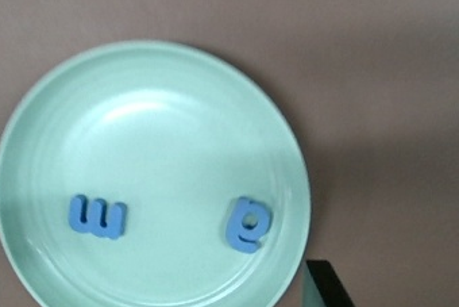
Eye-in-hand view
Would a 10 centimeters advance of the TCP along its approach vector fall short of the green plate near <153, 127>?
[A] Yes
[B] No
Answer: A
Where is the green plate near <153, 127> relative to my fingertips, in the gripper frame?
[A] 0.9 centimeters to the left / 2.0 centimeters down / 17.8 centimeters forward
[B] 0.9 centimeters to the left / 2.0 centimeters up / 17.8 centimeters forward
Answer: B
